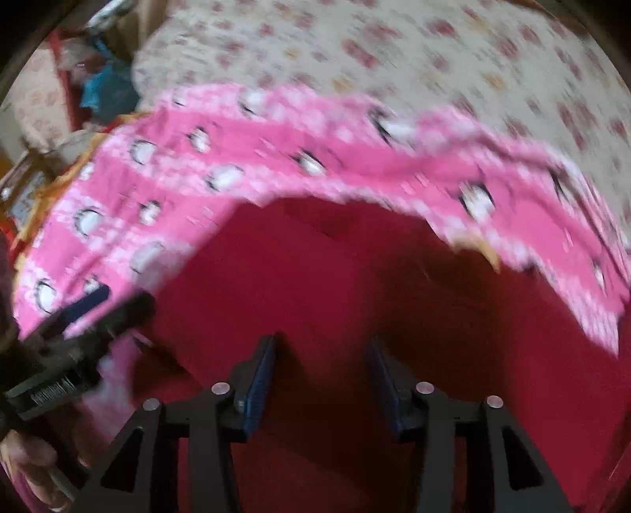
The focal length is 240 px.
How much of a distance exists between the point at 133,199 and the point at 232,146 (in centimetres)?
17.4

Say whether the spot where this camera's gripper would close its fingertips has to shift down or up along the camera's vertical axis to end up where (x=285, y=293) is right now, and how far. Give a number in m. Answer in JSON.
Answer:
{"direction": "up", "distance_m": 0.028}

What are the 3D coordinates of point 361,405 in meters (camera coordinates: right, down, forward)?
(0.021, 0.059, 0.101)

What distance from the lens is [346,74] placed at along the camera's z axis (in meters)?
0.20

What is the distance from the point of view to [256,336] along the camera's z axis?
0.12 metres

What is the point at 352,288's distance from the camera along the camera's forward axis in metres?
0.14

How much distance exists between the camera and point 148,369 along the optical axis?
0.438ft

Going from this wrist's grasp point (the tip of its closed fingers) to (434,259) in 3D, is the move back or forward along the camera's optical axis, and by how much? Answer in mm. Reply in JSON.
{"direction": "forward", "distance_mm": 28}

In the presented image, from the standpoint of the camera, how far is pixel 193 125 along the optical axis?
0.948ft

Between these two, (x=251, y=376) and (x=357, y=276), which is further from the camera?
(x=357, y=276)

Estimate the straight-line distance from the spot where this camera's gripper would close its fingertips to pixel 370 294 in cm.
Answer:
4.1

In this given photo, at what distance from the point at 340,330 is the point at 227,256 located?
9.2 cm

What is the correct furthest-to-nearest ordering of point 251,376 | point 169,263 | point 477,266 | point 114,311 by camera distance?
point 169,263 > point 477,266 > point 114,311 > point 251,376

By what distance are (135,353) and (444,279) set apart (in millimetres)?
236

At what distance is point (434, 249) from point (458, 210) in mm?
71

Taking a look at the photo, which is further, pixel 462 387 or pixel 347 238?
pixel 347 238

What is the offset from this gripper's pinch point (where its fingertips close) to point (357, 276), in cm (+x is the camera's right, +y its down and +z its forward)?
(2.3, -3.8, 1.4)

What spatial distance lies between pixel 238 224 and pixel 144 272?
0.12m

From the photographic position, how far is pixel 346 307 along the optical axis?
0.13 m

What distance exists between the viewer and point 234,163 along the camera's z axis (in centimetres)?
28.8

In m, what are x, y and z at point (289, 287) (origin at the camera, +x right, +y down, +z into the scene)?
(-0.017, 0.004, 0.143)

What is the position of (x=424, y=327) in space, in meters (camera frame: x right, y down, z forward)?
(0.057, 0.025, 0.119)

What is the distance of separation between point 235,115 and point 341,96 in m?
0.14

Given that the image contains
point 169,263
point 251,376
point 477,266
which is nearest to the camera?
point 251,376

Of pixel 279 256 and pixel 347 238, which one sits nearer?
pixel 279 256

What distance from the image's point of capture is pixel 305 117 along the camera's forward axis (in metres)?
0.23

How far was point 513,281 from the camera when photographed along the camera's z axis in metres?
0.13
